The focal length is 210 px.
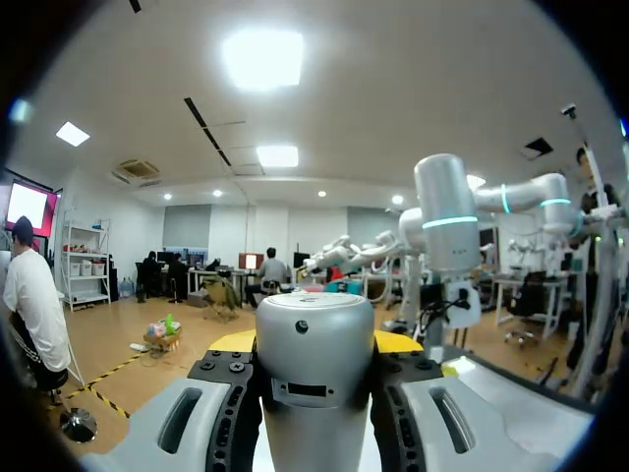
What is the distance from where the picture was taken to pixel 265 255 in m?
4.521

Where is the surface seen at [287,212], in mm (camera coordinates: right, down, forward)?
(-729, -692, 4658)

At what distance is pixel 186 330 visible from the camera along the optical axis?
231.0 cm

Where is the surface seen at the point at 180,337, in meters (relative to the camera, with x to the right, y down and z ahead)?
(-1.787, 1.211, 2.032)

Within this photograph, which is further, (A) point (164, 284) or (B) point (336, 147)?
(A) point (164, 284)

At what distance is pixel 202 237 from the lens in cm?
443.4

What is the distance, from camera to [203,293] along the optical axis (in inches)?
147.57

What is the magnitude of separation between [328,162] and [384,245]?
7.471 feet

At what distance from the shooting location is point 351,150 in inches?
111.07

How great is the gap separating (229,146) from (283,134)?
2.725ft

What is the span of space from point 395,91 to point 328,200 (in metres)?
3.248

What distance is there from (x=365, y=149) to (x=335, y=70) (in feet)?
4.979

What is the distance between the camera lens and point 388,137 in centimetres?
237.2

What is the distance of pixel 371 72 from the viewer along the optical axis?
4.338ft

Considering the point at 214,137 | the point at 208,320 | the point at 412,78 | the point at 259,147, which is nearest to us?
the point at 412,78

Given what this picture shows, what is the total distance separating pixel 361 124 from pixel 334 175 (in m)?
1.574

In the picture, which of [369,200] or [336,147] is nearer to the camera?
[336,147]

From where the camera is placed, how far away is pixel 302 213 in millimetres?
4686

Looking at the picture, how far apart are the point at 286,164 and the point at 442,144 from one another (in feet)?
8.021

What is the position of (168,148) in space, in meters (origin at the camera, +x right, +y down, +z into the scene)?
(-2.240, -1.401, 2.248)

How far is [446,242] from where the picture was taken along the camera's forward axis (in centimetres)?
27.0

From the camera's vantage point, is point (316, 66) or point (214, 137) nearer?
point (316, 66)

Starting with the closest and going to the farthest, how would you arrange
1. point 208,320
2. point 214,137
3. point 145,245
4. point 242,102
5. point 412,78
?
point 412,78, point 242,102, point 214,137, point 208,320, point 145,245
